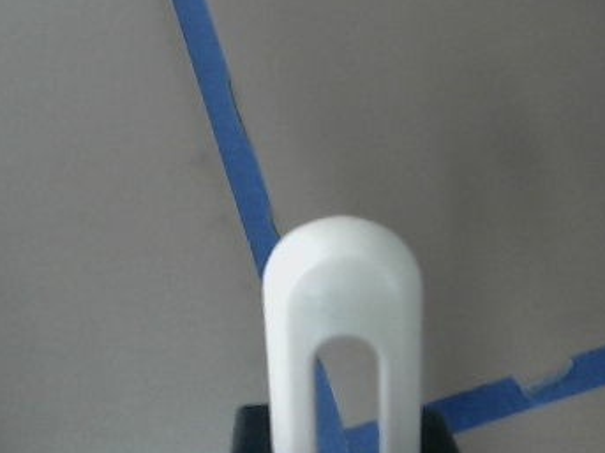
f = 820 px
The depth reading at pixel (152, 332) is 24.6 centimetres.
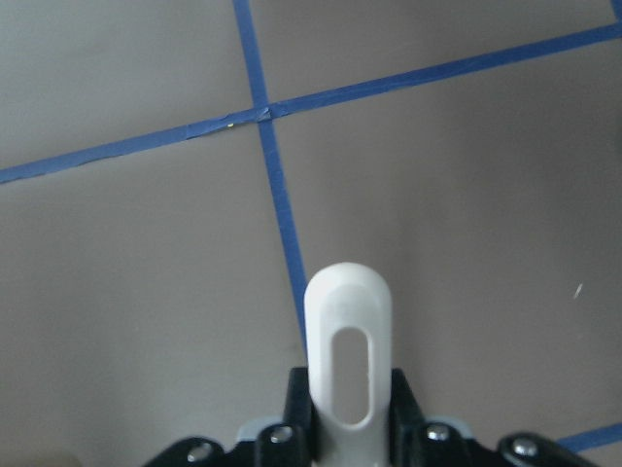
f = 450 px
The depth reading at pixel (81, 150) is 29.1 centimetres.
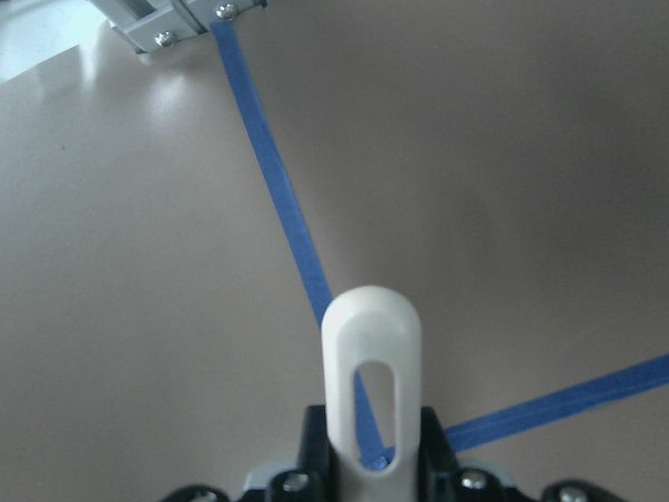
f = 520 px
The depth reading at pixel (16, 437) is 24.6 centimetres.
